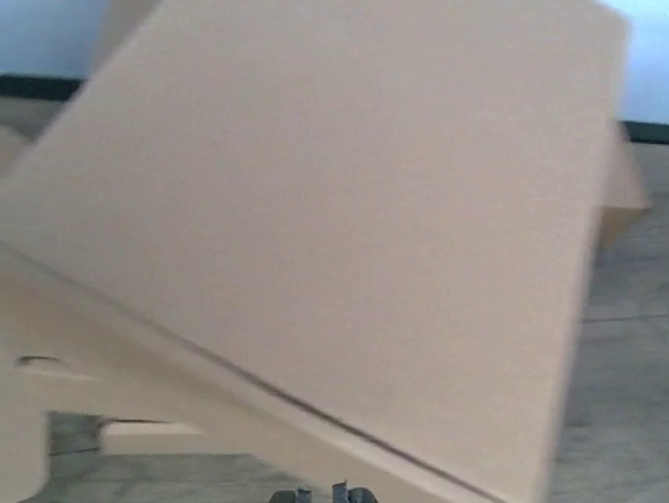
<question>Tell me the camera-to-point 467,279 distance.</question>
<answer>8.2 inches</answer>
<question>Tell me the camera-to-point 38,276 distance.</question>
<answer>6.5 inches</answer>
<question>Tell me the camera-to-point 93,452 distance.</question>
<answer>12.4 inches</answer>
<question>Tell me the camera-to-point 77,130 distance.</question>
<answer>7.4 inches</answer>
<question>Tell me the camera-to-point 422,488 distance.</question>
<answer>6.8 inches</answer>
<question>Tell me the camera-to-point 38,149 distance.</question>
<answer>7.1 inches</answer>
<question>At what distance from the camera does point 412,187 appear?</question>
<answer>8.6 inches</answer>
